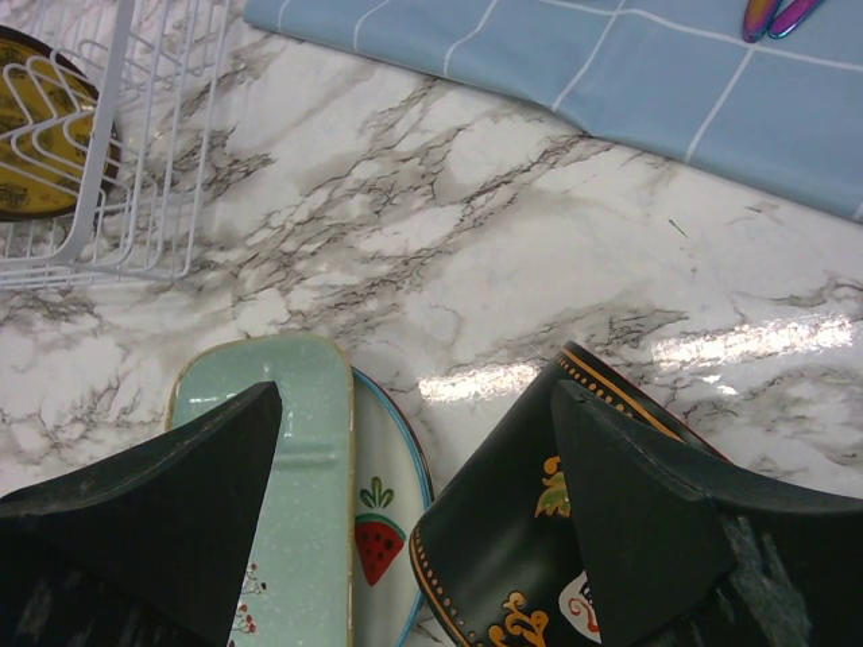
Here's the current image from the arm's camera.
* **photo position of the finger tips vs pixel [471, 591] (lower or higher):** Higher
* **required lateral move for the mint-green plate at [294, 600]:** Left
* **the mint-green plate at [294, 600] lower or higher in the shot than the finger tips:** Lower
